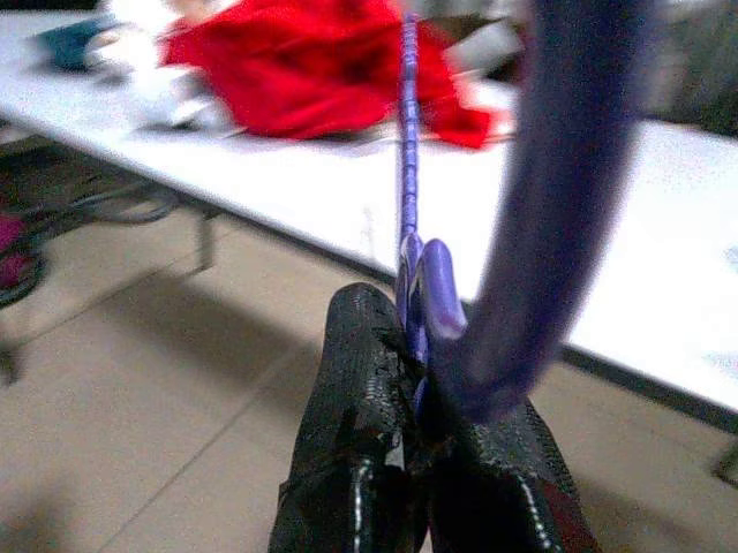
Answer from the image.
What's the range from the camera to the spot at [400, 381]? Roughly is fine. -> The z-distance from the camera to the spot at [400, 381] is 7cm.
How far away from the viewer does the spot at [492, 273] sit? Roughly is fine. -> Along the camera's viewing axis, the spot at [492, 273] is 6cm out.
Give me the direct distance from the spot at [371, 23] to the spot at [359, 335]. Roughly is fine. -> Taking depth into account, the spot at [371, 23] and the spot at [359, 335] are 46cm apart.
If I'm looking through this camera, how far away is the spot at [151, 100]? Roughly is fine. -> The spot at [151, 100] lies at roughly 46cm from the camera.
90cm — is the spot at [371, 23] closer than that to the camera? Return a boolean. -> True
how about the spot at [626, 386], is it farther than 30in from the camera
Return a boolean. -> False
